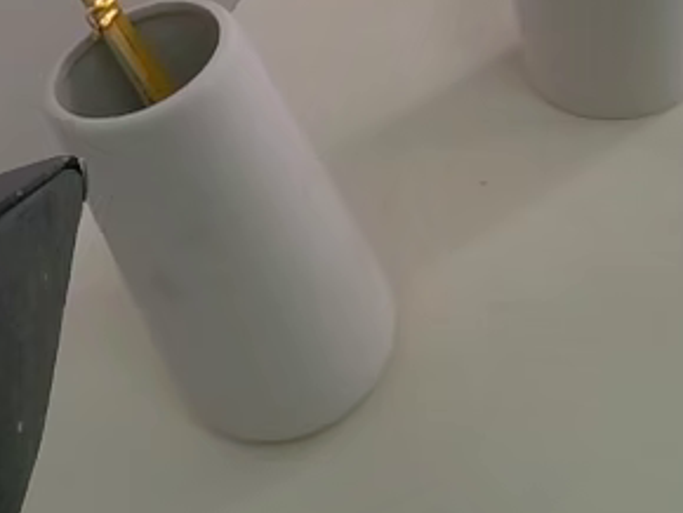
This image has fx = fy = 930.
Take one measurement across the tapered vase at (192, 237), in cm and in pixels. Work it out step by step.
Physical span ≈ 6.8 cm
Edges: (120, 274), (326, 171)
Span in pixels = √((326 - 120)² + (274 - 171)²) = 230 px
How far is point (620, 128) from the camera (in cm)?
36.2
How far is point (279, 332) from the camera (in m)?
0.274
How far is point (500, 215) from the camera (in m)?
0.348
